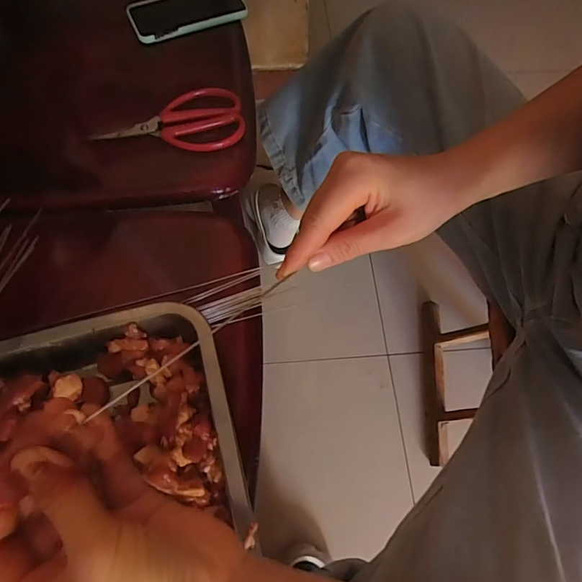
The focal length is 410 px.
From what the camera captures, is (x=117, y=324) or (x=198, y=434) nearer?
(x=198, y=434)

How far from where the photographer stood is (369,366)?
0.829 meters

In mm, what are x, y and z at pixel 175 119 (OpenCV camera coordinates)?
(-138, -204, 492)

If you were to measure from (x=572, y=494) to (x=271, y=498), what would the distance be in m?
0.497

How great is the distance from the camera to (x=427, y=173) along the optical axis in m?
0.263

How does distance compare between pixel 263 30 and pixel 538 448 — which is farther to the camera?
pixel 263 30

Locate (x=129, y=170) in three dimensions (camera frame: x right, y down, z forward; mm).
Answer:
(-190, -142, 485)

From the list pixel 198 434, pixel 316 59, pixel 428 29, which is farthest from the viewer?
pixel 316 59

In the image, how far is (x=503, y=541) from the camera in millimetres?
292

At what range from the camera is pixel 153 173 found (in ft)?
1.585

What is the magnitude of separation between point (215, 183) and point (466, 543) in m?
0.422

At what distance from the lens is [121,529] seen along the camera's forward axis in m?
0.179

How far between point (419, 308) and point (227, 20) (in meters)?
0.606

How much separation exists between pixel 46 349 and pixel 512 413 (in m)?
0.418

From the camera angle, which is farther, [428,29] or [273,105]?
[273,105]

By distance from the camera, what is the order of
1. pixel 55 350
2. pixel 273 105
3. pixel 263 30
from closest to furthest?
pixel 55 350 → pixel 273 105 → pixel 263 30

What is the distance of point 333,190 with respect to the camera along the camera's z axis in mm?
258

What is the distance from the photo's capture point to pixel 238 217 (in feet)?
1.923

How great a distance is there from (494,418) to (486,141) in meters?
0.254

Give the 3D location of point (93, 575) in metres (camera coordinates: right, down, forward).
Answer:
(-0.079, 0.114, 0.165)

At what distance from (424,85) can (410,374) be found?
1.738ft

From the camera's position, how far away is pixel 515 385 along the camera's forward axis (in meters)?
0.410

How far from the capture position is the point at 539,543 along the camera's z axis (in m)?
0.287
